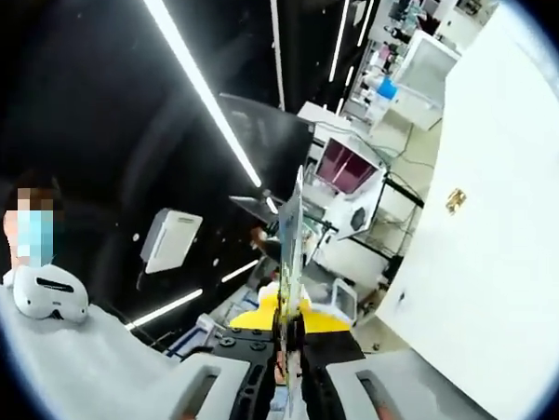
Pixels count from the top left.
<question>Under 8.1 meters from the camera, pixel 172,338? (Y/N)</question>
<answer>Y.</answer>
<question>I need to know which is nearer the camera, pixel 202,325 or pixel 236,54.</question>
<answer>pixel 236,54</answer>
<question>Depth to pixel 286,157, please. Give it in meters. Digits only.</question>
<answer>0.87</answer>
